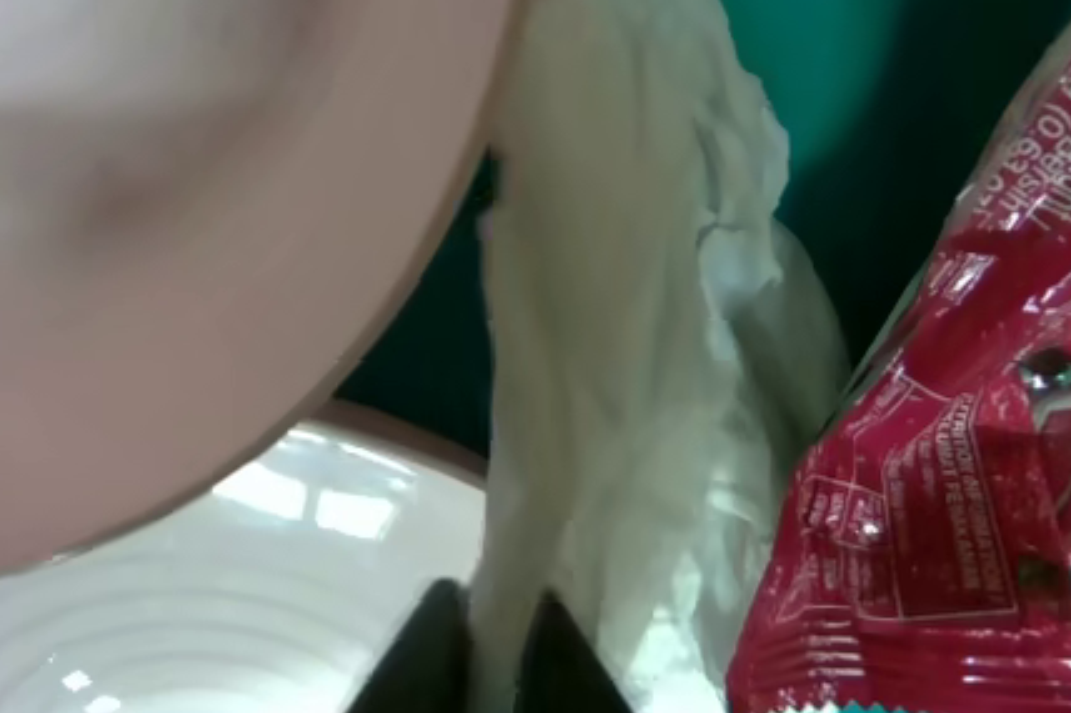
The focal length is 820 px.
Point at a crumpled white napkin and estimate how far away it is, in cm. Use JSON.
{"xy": [624, 381], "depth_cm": 9.9}
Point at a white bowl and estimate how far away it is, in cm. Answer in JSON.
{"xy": [68, 131], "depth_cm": 9.3}
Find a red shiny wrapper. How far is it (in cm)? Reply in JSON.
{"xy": [1017, 456], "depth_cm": 10.9}
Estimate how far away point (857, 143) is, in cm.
10.8
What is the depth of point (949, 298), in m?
0.10
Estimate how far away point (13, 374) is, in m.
0.08
